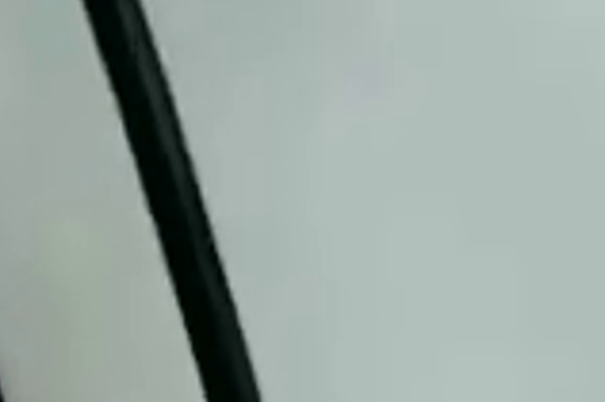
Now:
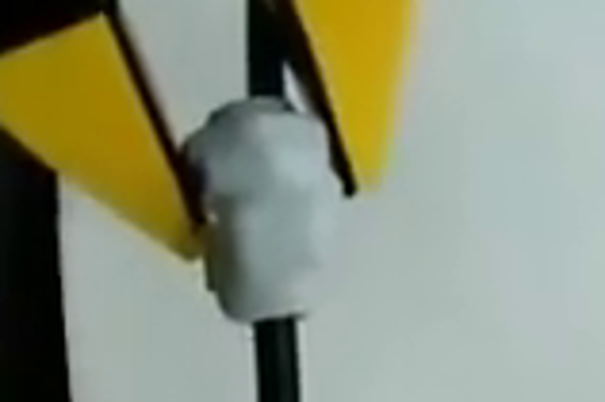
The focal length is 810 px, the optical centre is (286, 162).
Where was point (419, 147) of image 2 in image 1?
out of view
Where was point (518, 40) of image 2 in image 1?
out of view
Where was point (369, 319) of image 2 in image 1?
out of view
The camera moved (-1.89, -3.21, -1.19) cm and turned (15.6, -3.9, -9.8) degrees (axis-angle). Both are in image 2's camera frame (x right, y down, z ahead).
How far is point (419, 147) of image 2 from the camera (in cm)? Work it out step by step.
Same point in image 1: out of view, so can't triangulate
Depth by eye ≈ 28.3 cm
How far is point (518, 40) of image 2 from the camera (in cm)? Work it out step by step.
Same point in image 1: out of view, so can't triangulate
Depth by eye ≈ 32.6 cm
